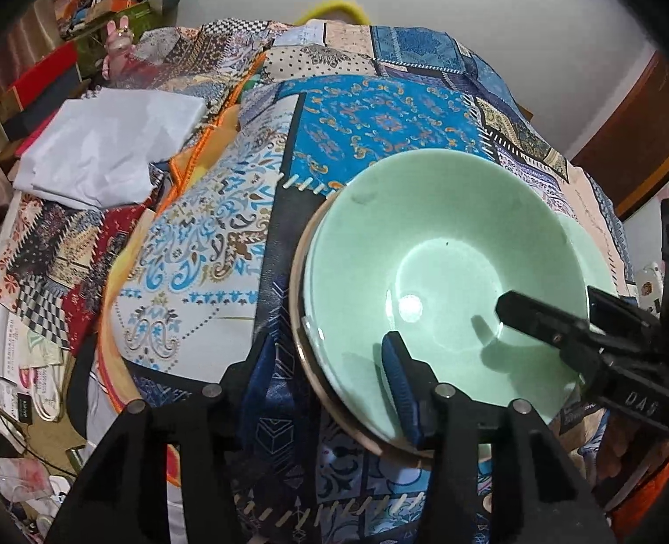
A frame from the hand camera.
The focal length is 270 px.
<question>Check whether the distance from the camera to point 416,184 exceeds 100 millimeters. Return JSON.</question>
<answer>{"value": true}</answer>
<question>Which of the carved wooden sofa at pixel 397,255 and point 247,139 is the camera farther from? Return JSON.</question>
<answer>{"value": null}</answer>
